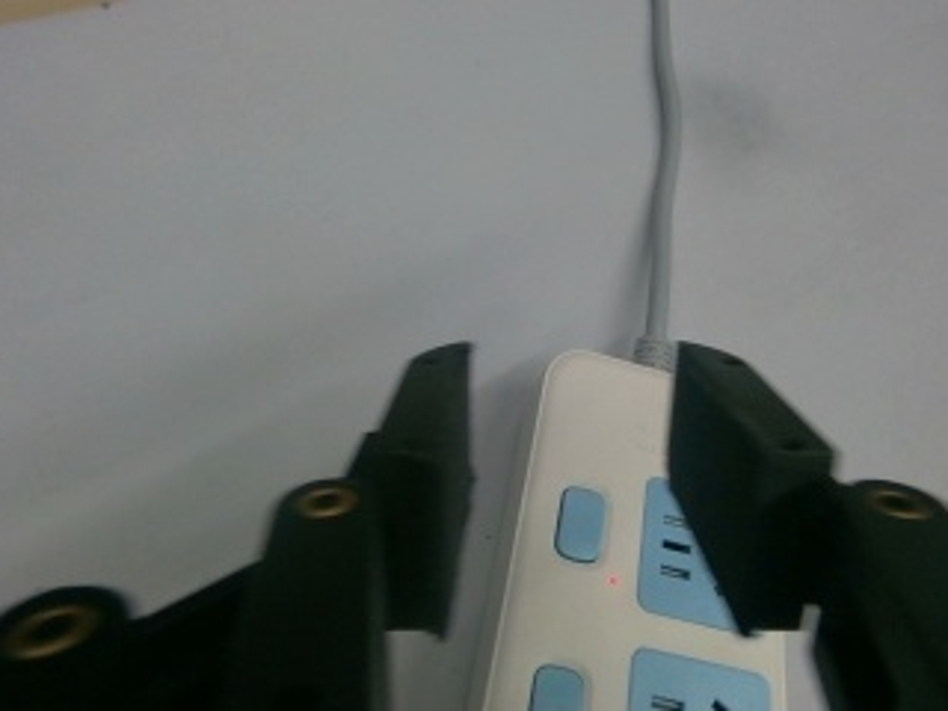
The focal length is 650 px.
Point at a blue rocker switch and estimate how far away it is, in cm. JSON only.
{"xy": [582, 508], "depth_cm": 16.1}
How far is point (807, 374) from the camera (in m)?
0.235
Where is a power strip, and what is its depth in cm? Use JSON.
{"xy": [608, 626], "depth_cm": 15.2}
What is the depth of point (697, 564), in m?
0.163
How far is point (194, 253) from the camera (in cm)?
20.3
